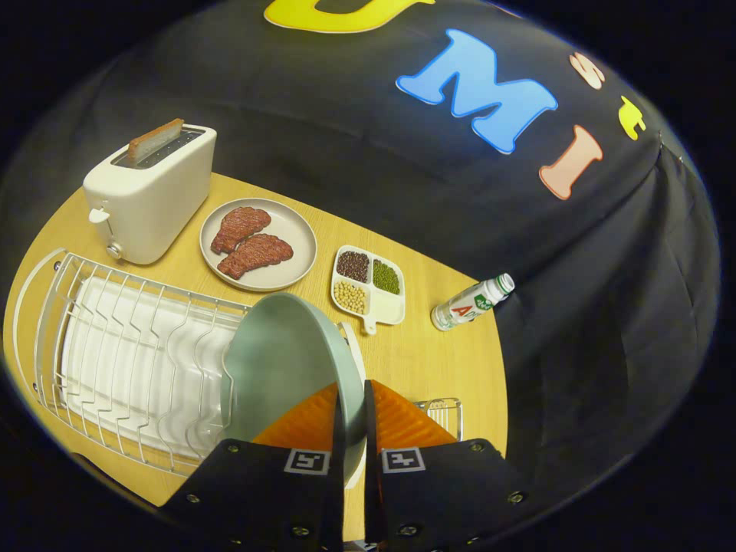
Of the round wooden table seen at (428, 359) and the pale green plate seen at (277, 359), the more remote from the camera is the round wooden table.
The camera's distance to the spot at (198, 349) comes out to 25cm.
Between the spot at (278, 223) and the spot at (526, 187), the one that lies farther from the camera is the spot at (526, 187).
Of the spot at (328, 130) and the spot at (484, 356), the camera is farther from the spot at (484, 356).
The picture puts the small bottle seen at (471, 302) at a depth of 44cm.
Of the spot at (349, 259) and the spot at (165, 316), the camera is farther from the spot at (349, 259).
